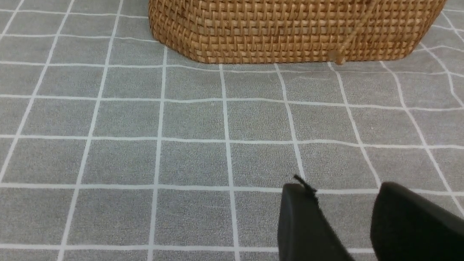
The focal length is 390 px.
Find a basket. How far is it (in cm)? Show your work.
Position in the image: (292, 6)
Edge pixels: (148, 9), (441, 9)
Apparent size = 441 - 148 = 293 px
True size ~ 23.1 cm
Depth = focal length * true size / apparent size = 390 * 23.1 / 293 = 30.7 cm
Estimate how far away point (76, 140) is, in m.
0.250
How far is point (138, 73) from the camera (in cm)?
30.1
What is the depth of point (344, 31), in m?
0.301
